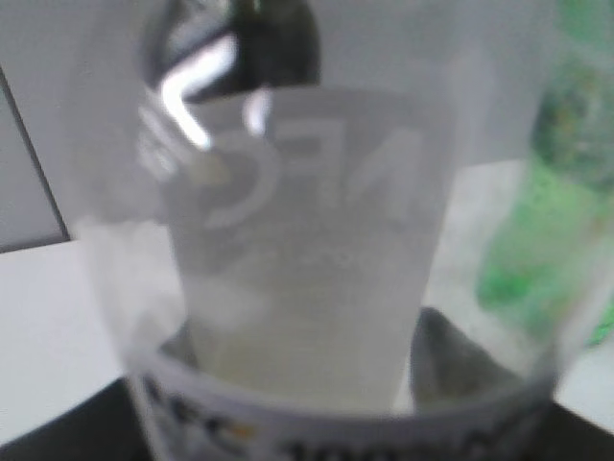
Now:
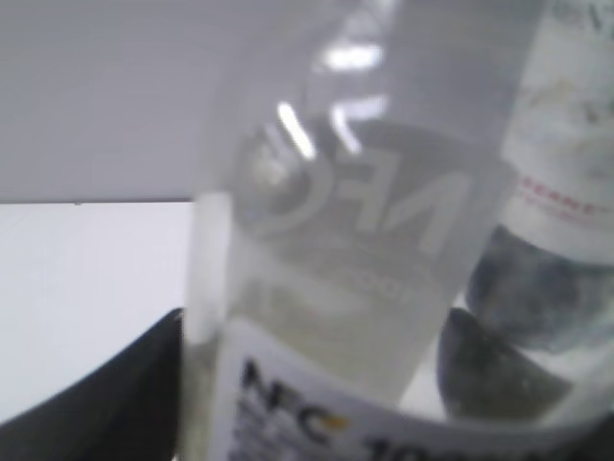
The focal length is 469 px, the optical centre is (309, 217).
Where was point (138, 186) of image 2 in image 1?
out of view
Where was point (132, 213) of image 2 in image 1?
out of view
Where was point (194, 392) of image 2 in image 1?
on the gripper
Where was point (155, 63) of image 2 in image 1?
out of view
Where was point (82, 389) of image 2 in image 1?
on the gripper
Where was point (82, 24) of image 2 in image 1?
out of view
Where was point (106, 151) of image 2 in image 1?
out of view
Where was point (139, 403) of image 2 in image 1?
on the gripper
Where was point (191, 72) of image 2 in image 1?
out of view
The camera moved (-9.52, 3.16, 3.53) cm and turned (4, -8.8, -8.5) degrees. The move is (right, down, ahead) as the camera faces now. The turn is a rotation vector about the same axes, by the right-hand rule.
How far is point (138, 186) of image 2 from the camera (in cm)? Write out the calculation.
In image 1: out of view, so can't triangulate
Estimated depth ≈ 27.5 cm
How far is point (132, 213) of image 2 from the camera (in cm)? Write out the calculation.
In image 1: out of view, so can't triangulate
Estimated depth ≈ 26.9 cm
